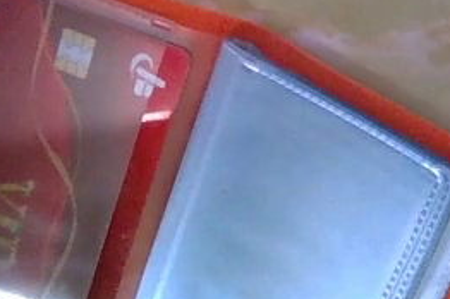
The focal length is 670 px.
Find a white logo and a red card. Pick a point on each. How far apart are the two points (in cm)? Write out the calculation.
White logo: at (76, 47), depth ≈ 15.9 cm
Red card: at (64, 86), depth ≈ 16.2 cm
Gap across the image ≈ 1.0 cm
Depth gap = 16.2 − 15.9 = 0.3 cm
Distance = √(gap across the image² + depth gap²) = √(1.0² + 0.3²) = 1.0 cm
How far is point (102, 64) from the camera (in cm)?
15.9
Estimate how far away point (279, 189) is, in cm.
15.3
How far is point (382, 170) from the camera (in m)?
0.140
